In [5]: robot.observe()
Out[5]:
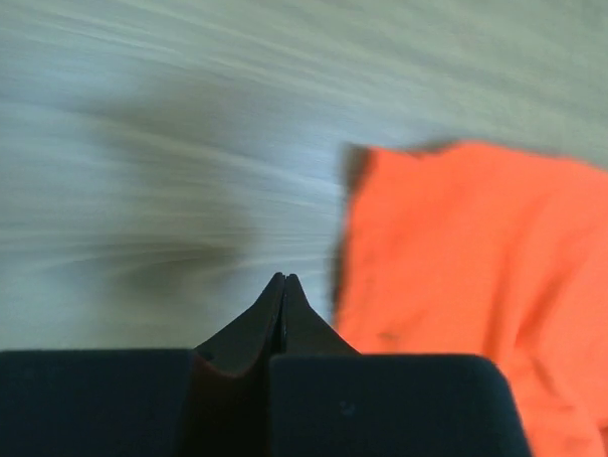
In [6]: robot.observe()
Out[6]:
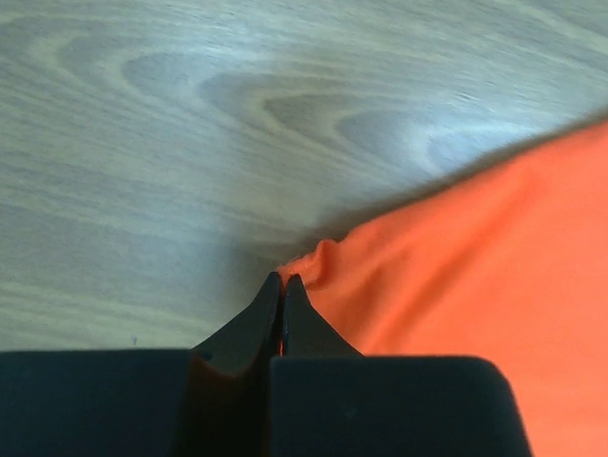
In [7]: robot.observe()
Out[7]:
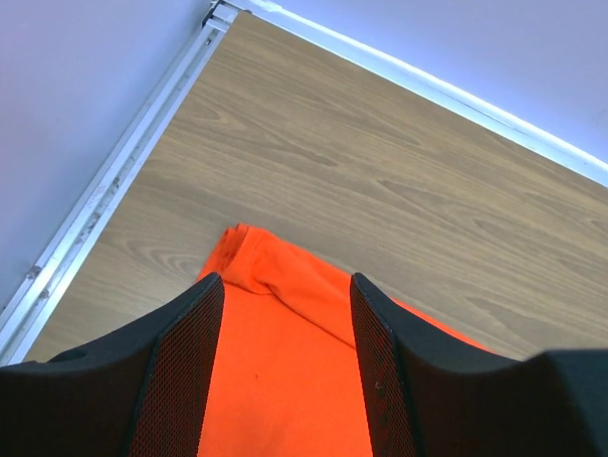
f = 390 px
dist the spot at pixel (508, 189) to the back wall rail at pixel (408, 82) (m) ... 0.182
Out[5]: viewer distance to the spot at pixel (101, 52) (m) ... 0.134
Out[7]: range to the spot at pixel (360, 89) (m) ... 0.480
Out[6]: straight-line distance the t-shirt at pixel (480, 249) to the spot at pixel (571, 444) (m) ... 0.122
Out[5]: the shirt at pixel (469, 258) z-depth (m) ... 0.209
